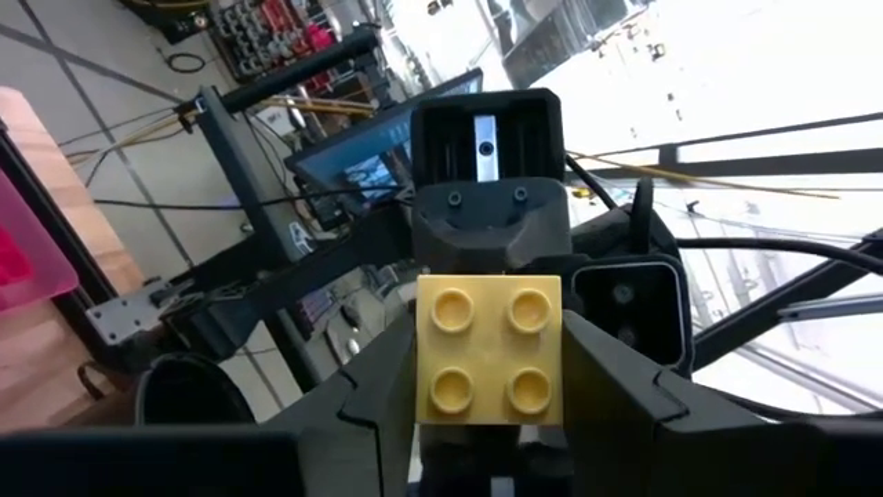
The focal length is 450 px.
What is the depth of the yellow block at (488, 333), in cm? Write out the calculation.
True size ≈ 3.0 cm
Edge pixels: (488, 276), (488, 423)
Size in pixels = 423 − 276 = 147 px
Depth = focal length × true size / size in pixels = 450 × 3.0 / 147 = 9.2 cm
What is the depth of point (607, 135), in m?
2.768
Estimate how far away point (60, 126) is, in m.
2.135
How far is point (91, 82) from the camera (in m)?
2.590
